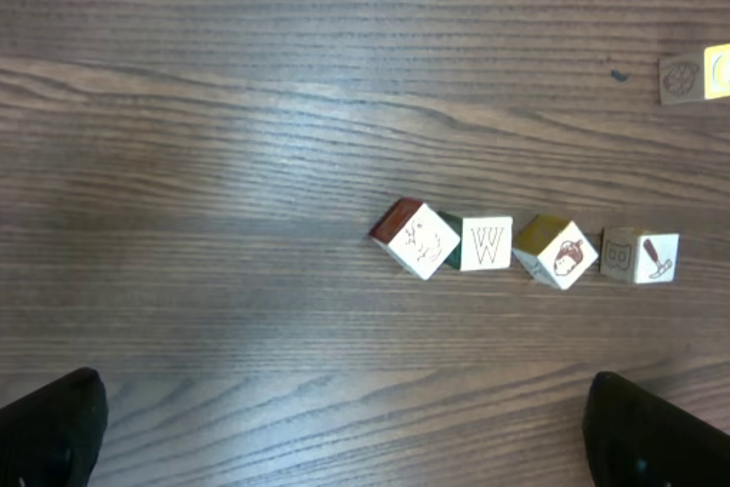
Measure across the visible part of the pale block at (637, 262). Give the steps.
Physical size ≈ 3.3 cm
Opposite edges: (635, 283), (642, 229)
Size in pixels = √((642 − 635)² + (283 − 229)²) = 54 px
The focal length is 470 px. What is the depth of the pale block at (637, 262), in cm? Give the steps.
Depth = focal length × physical size / size in pixels = 470 × 3.3 / 54 = 28.7 cm
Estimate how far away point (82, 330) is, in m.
0.238
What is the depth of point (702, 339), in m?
0.342
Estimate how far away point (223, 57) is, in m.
0.234
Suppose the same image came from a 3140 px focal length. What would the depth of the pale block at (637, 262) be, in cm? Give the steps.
Depth = focal length × physical size / size in pixels = 3140 × 3.3 / 54 = 191.9 cm
